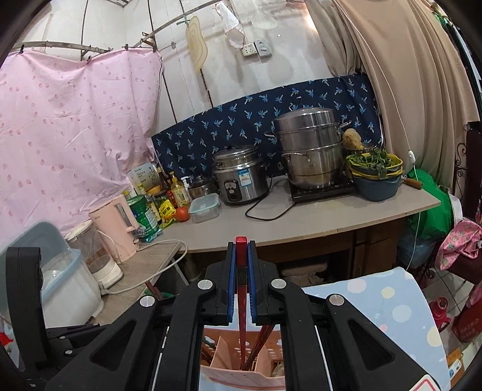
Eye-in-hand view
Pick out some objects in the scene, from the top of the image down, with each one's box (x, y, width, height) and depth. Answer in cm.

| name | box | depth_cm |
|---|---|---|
| stainless steel steamer pot | [265, 108, 85, 81] | 64.8 |
| silver rice cooker | [213, 145, 55, 60] | 83.6 |
| blue plastic basin | [353, 175, 48, 27] | 55.0 |
| black induction cooker | [289, 175, 67, 29] | 69.4 |
| clear plastic container | [189, 193, 32, 30] | 83.2 |
| green canister | [127, 195, 35, 47] | 79.2 |
| red tomato | [175, 207, 15, 15] | 91.0 |

